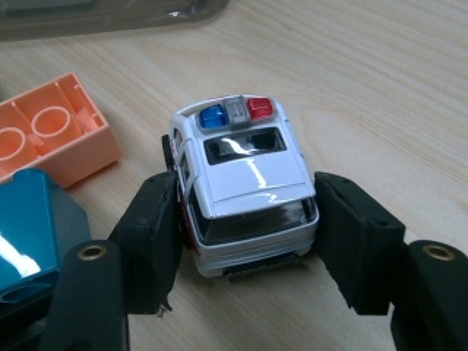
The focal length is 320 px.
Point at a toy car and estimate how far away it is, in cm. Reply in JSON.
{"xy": [231, 146], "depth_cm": 7.3}
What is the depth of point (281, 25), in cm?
16.5
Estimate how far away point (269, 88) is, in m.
0.145
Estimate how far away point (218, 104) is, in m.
0.074
